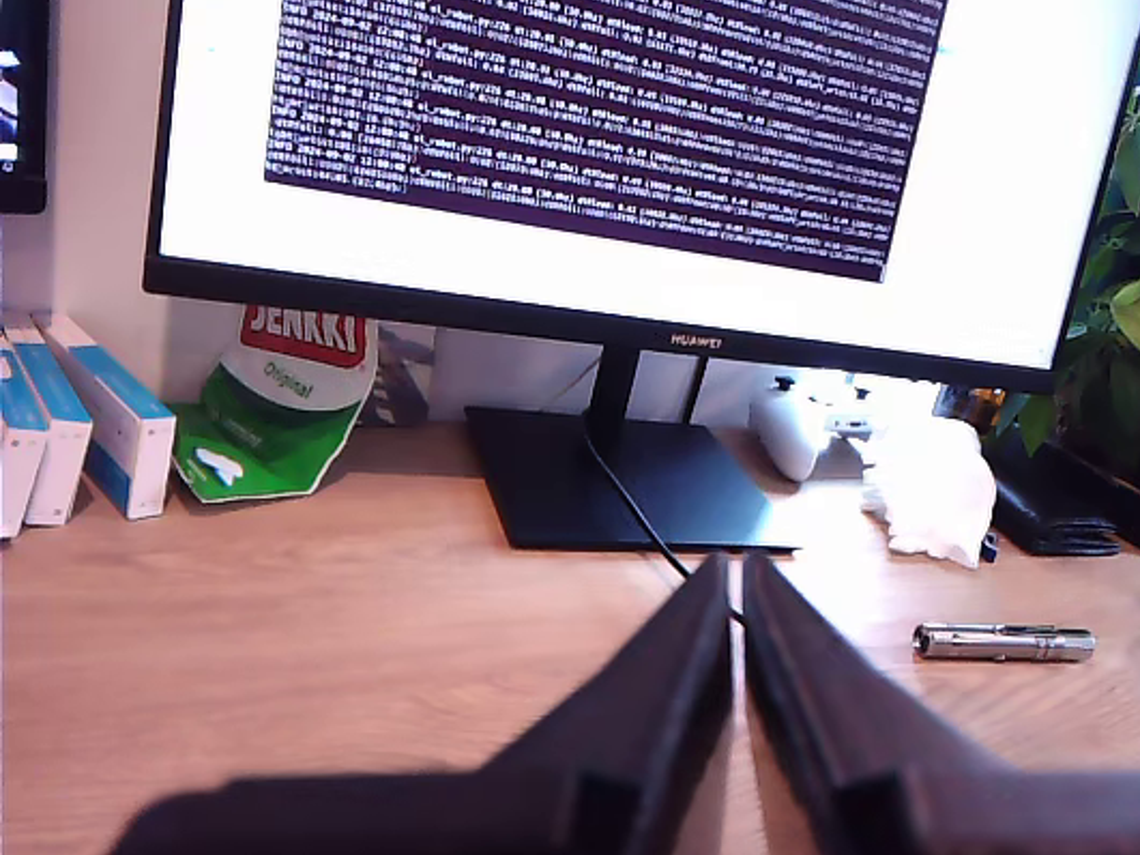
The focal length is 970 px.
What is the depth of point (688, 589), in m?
0.118
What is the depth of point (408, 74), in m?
0.467
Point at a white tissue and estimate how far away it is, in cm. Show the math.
Pixel: (928, 484)
Endpoints: (867, 474), (995, 501)
Size in the image = √((995 - 867)² + (501 - 474)²) = 131 px
Physical size ≈ 9.0 cm
Depth = focal length · physical size / size in the image = 970 · 9.0 / 131 = 66.6 cm
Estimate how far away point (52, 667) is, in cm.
36.5
